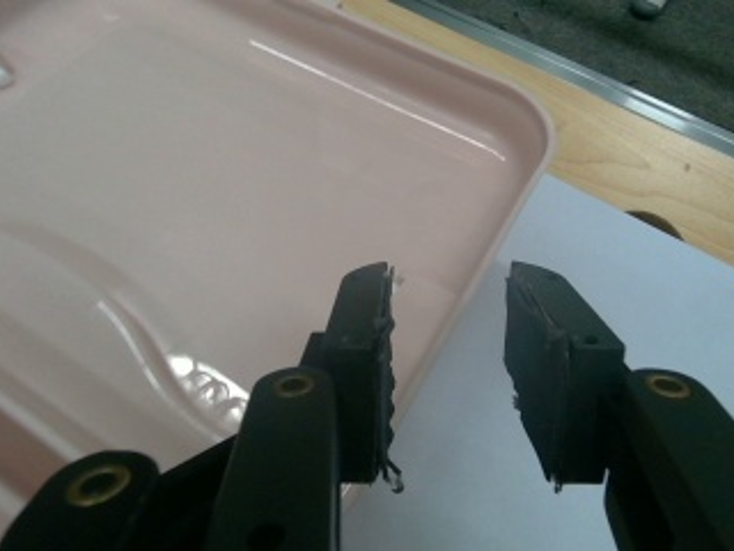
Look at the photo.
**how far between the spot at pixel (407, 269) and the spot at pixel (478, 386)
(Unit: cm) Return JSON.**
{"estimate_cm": 8.3}

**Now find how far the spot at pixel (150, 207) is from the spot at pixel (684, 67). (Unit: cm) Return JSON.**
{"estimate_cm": 122.5}

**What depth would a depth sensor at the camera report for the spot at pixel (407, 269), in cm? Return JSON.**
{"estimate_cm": 17.4}

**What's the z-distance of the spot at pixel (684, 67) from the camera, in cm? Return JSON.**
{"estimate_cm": 103.2}

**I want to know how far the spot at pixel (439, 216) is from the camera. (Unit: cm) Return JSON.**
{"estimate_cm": 17.6}

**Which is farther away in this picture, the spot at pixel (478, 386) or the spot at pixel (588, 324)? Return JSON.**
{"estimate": "spot at pixel (478, 386)"}

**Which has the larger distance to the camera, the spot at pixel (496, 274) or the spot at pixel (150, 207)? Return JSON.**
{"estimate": "spot at pixel (496, 274)"}

